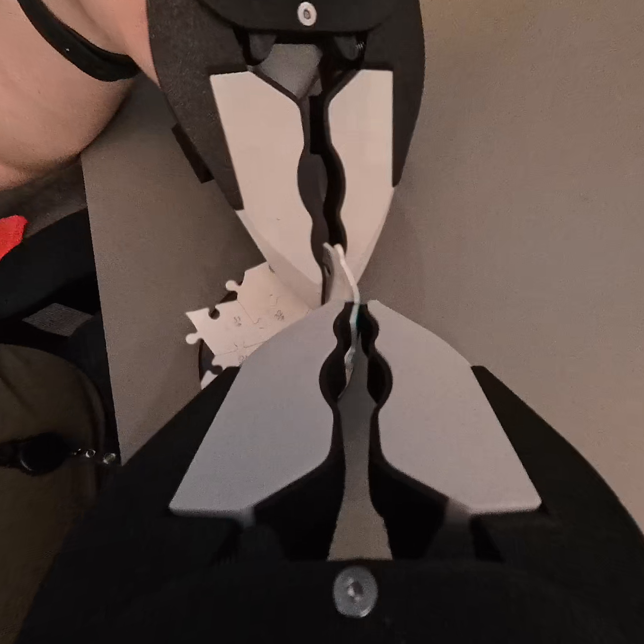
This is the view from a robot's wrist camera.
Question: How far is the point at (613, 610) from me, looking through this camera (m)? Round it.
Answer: 0.05 m.

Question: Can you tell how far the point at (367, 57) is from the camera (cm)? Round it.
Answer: 13 cm.

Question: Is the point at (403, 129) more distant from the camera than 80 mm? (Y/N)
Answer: Y.

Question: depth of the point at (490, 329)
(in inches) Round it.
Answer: 6 in.

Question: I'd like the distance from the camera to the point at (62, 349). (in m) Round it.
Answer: 0.47 m.

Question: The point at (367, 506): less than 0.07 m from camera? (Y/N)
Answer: N.

